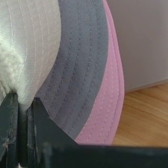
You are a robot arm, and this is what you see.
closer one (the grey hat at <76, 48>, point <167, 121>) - the grey hat at <76, 48>
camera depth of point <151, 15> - 28 cm
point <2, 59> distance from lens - 12 cm
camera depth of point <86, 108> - 15 cm
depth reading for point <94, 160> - 3 cm
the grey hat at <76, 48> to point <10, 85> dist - 5 cm
